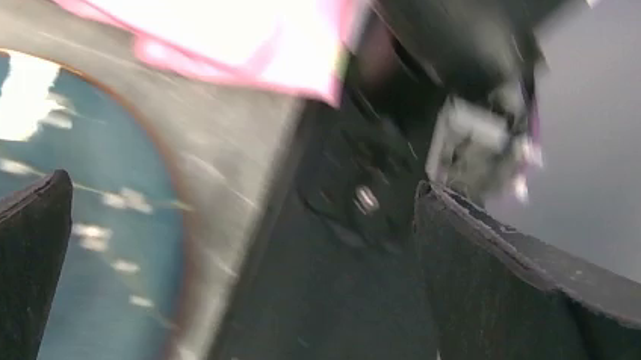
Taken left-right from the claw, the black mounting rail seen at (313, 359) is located 3 cm to the right.
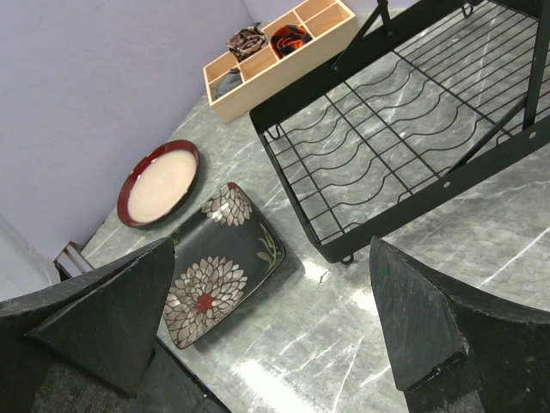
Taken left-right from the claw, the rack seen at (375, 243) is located 4 cm to the right.
